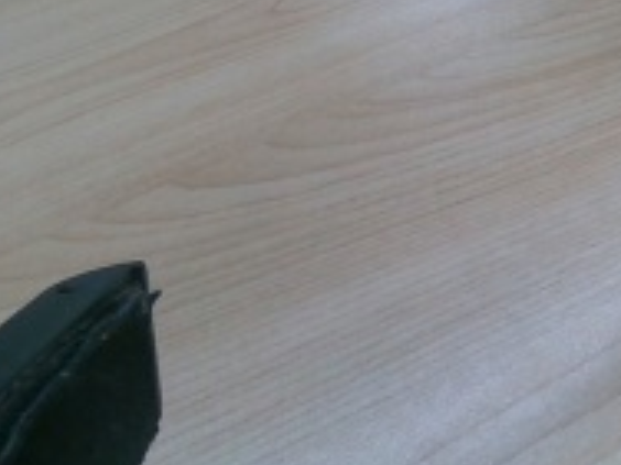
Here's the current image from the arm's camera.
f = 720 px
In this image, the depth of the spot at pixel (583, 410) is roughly sixteen centimetres.
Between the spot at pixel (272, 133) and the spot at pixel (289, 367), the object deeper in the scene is the spot at pixel (272, 133).
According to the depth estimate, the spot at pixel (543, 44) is twenty-three centimetres from the camera.
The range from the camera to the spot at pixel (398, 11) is twenty-four centimetres.
